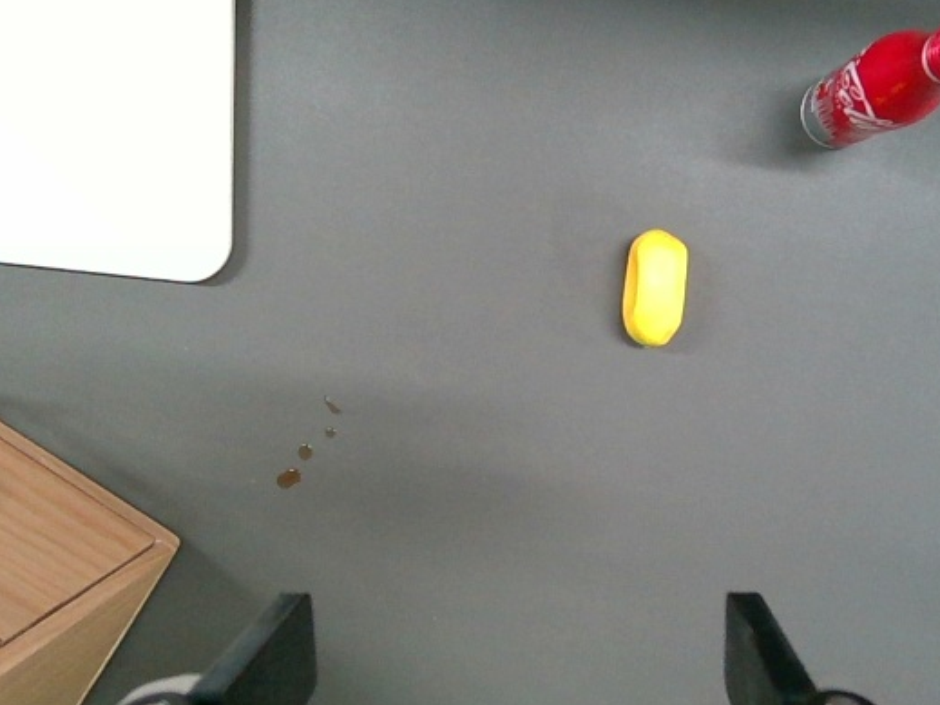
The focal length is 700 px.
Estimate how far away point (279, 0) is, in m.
0.498
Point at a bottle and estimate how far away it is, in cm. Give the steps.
Location: (899, 80)
Endpoints: (877, 42), (925, 114)
Span in pixels = √((925 - 877)² + (114 - 42)²) = 87 px
True span ≈ 4.9 cm
Depth = focal length × true span / span in pixels = 700 × 4.9 / 87 = 39.4 cm
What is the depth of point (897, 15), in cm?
48.4
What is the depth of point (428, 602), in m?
0.585
